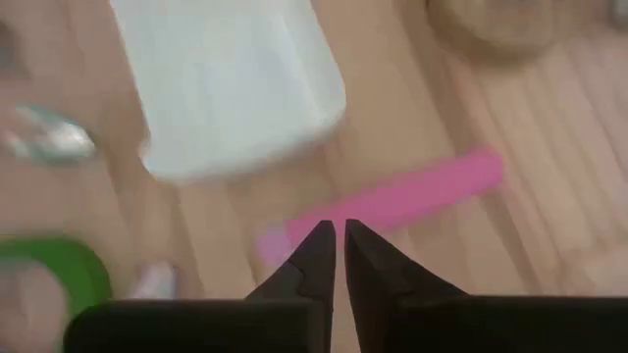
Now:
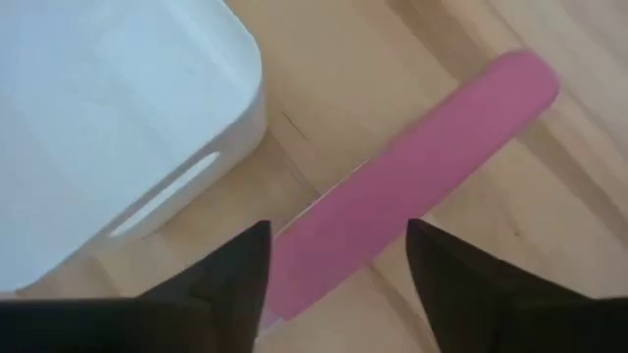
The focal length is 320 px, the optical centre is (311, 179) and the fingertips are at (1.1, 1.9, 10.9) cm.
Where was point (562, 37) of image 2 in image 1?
[532, 146]
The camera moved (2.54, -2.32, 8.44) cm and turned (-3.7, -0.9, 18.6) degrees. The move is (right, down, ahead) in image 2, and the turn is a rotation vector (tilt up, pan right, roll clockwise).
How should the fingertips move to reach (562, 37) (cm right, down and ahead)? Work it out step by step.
Same point in image 1: (532, 146)
Lens distortion: small
With the camera's turn undone = (532, 146) rotated by (3.7, 0.9, -18.6) degrees = (517, 53)
Disparity in x = 517 − 562 = -45 px
Pixels from centre = 517 − 311 = 206 px
Depth = (focal length × move right − pixels from centre × move ahead) / disparity = (320 × 2.54 − 206 × 8.44) / (-45) = (812.8 − 1738.64) / (-45) = -925.84 / (-45) = 20.6 cm
Right of the camera ≈ 16.5 cm
Down from the camera ≈ -9.2 cm
From the fingertips = (right, down, depth) − fingertips = (16.5, -9.2, 20.6) − (1.1, 1.9, 10.9) = (15.4, -11.1, 9.7) cm
Would closing now pinch that exact spot? no
